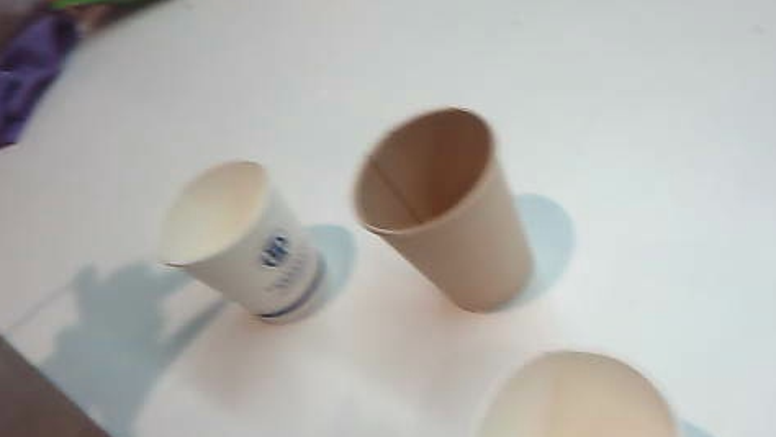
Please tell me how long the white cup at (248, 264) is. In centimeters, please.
About 9 cm
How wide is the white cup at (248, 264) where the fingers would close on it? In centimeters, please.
About 6 cm
